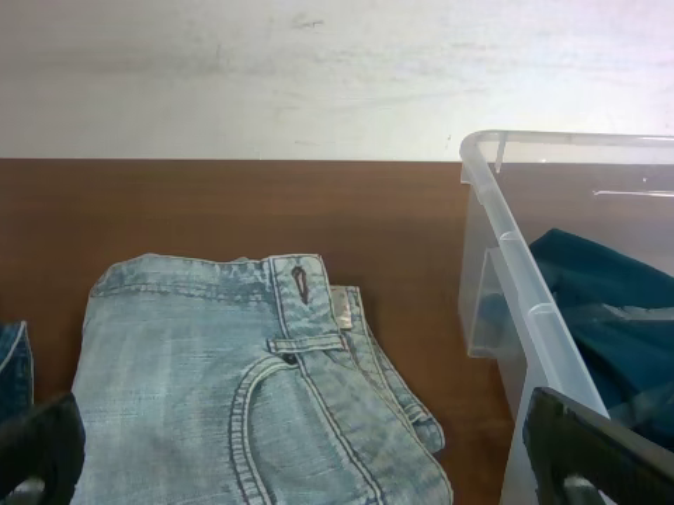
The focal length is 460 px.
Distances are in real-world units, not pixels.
* **the spot at pixel x=364, y=389 ↔ the spot at pixel x=282, y=348 distance:** 6 cm
* **the spot at pixel x=149, y=195 range from camera:** 54 cm
* **the spot at pixel x=315, y=390 → the spot at pixel x=156, y=129 length:** 48 cm
* **the spot at pixel x=282, y=348 vs the spot at pixel x=282, y=267 closest:** the spot at pixel x=282, y=348
* **the spot at pixel x=156, y=129 z distance from camera:** 61 cm
* **the spot at pixel x=364, y=389 z distance from camera:** 27 cm
